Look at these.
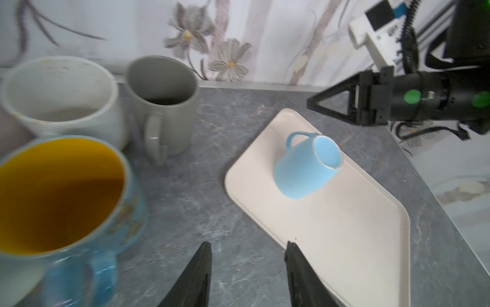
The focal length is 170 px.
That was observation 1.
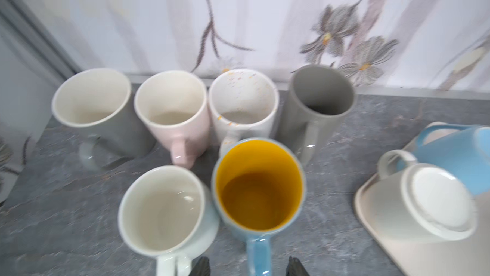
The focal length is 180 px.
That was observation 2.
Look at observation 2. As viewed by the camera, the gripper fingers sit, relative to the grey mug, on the left.
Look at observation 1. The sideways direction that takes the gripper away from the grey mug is right.
